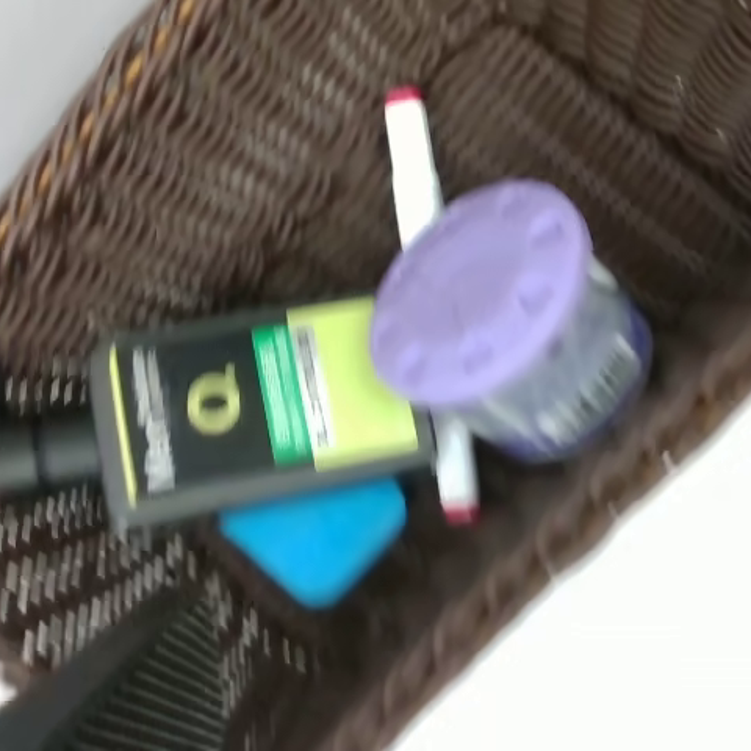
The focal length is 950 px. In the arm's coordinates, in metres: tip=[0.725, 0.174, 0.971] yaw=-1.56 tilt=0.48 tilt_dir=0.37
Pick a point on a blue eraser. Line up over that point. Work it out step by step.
Blue eraser: at (318, 540)
Spot straight below the gripper: (583, 524)
Gap right in the picture ≈ -0.091 m
Gap up in the picture ≈ -0.012 m
Picture right, in the arm's axes = (cos(yaw), sin(yaw)) = (cos(-1.56), sin(-1.56)) = (0.011, -1.000)
Picture up, in the arm's axes = (-sin(yaw), cos(yaw)) = (1.000, 0.011)
Move = gap right · picture right + gap up · picture up = -0.091 · (0.011, -1.000) + (-0.012) · (1.000, 0.011) = (-0.013, 0.091) m
Target = tip + move = (0.725, 0.174) + (-0.013, 0.091) = (0.712, 0.265) m
Distance to move = √((-0.013)² + 0.091²) = 0.092 m
Already lined up (within 0.02 m)? 0.092 ≥ 0.02, so no
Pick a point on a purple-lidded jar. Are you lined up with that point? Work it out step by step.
Purple-lidded jar: at (481, 290)
Spot straight below the gripper: (583, 524)
Gap right in the picture ≈ -0.027 m
Gap up in the picture ≈ 0.060 m
Picture right, in the arm's axes = (cos(yaw), sin(yaw)) = (cos(-1.56), sin(-1.56)) = (0.011, -1.000)
Picture up, in the arm's axes = (-sin(yaw), cos(yaw)) = (1.000, 0.011)
Move = gap right · picture right + gap up · picture up = -0.027 · (0.011, -1.000) + 0.060 · (1.000, 0.011) = (0.060, 0.028) m
Target = tip + move = (0.725, 0.174) + (0.060, 0.028) = (0.785, 0.202) m
Distance to move = √(0.060² + 0.028²) = 0.066 m
Lined up (within 0.02 m)? 0.066 ≥ 0.02, so no
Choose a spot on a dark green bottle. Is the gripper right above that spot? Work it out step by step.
Dark green bottle: at (246, 413)
Spot straight below the gripper: (583, 524)
Gap right in the picture ≈ -0.101 m
Gap up in the picture ≈ 0.029 m
Picture right, in the arm's axes = (cos(yaw), sin(yaw)) = (cos(-1.56), sin(-1.56)) = (0.011, -1.000)
Picture up, in the arm's axes = (-sin(yaw), cos(yaw)) = (1.000, 0.011)
Move = gap right · picture right + gap up · picture up = -0.101 · (0.011, -1.000) + 0.029 · (1.000, 0.011) = (0.028, 0.101) m
Target = tip + move = (0.725, 0.174) + (0.028, 0.101) = (0.753, 0.275) m
Distance to move = √(0.028² + 0.101²) = 0.105 m
Lined up (within 0.02 m)? 0.105 ≥ 0.02, so no
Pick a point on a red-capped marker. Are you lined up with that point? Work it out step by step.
Red-capped marker: at (418, 202)
Spot straight below the gripper: (583, 524)
Gap right in the picture ≈ -0.059 m
Gap up in the picture ≈ 0.099 m
Picture right, in the arm's axes = (cos(yaw), sin(yaw)) = (cos(-1.56), sin(-1.56)) = (0.011, -1.000)
Picture up, in the arm's axes = (-sin(yaw), cos(yaw)) = (1.000, 0.011)
Move = gap right · picture right + gap up · picture up = -0.059 · (0.011, -1.000) + 0.099 · (1.000, 0.011) = (0.098, 0.060) m
Target = tip + move = (0.725, 0.174) + (0.098, 0.060) = (0.823, 0.234) m
Distance to move = √(0.098² + 0.060²) = 0.115 m
Lined up (within 0.02 m)? 0.115 ≥ 0.02, so no
